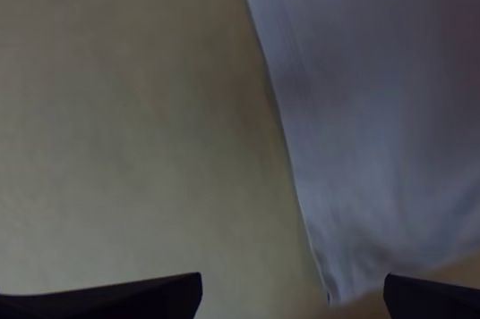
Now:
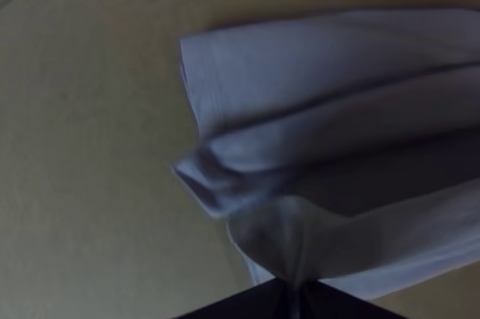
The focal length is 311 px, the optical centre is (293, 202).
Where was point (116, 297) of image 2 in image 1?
[81, 18]
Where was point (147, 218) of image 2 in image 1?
out of view
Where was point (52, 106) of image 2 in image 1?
out of view
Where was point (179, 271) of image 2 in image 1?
out of view
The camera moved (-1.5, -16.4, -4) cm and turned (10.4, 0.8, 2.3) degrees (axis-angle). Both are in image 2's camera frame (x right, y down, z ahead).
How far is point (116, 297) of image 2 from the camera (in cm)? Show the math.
Match in image 1: (81, 18)
Lens distortion: too large to triangulate
Depth ≈ 20.2 cm
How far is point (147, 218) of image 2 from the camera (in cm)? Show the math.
Match in image 1: out of view, so can't triangulate
Depth ≈ 20.5 cm
